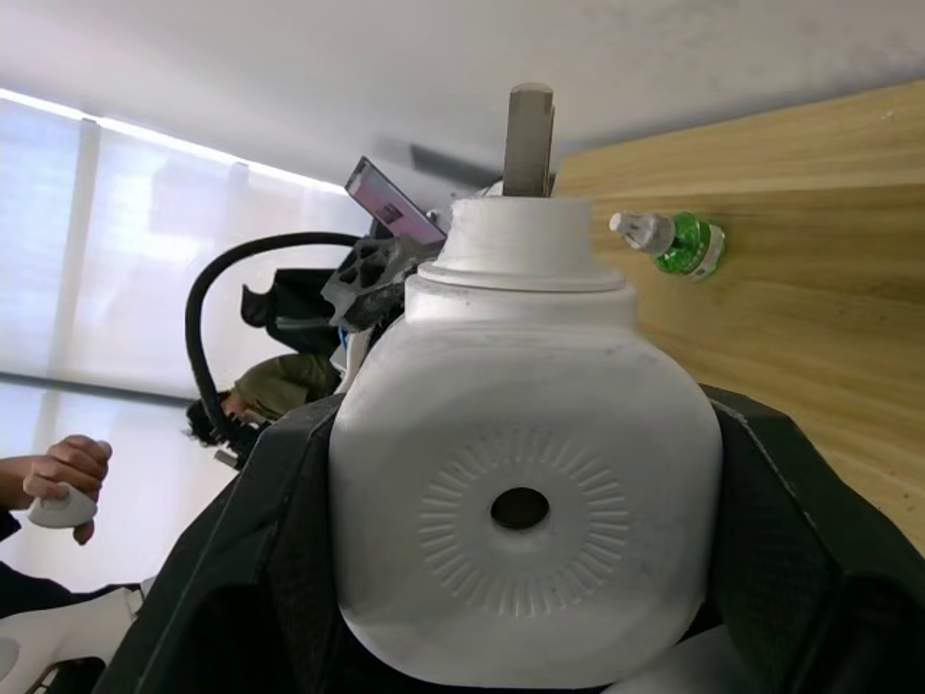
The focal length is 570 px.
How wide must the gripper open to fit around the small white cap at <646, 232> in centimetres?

2.4 cm wide.

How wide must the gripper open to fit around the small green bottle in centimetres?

3.6 cm wide.

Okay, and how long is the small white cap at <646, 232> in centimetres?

It's about 3.7 cm long.

